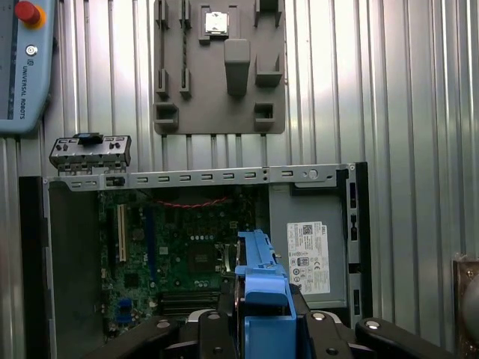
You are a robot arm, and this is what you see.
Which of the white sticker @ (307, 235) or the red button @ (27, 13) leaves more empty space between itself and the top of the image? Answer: the white sticker
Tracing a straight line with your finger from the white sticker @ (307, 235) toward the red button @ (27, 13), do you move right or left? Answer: left
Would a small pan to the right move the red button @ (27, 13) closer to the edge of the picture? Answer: yes
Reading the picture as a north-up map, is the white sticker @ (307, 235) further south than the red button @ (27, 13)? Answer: yes
